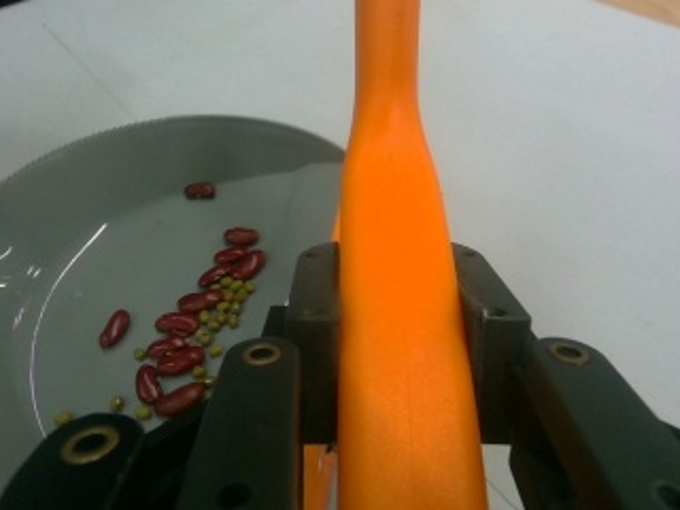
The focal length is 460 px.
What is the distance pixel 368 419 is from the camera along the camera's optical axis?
72mm

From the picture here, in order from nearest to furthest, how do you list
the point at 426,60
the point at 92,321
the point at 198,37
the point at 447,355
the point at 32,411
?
1. the point at 447,355
2. the point at 32,411
3. the point at 92,321
4. the point at 426,60
5. the point at 198,37

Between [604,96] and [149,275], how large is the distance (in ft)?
0.827

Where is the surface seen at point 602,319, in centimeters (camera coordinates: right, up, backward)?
(9.9, -2.4, -17.2)

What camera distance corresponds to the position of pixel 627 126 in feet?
0.772

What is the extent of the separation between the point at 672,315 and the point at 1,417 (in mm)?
244

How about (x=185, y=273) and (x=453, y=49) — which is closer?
(x=185, y=273)

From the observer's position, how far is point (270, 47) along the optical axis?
300 millimetres

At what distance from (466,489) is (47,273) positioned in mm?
200

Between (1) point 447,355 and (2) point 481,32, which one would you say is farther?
(2) point 481,32

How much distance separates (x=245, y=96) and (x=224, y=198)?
82 mm

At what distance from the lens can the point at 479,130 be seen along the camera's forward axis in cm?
23.9

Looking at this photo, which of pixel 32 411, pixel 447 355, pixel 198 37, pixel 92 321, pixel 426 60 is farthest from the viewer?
pixel 198 37

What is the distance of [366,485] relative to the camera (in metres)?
0.067

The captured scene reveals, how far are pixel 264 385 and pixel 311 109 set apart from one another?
0.719 feet

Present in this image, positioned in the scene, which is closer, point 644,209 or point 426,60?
point 644,209

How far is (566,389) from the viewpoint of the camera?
62 millimetres

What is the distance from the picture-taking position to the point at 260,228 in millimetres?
209

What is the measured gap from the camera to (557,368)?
0.066m

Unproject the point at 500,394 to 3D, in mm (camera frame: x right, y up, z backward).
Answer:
(27, -23, -77)

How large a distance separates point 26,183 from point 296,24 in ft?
0.672

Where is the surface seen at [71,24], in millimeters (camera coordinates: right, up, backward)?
(-191, 164, -328)

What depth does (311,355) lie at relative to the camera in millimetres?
77
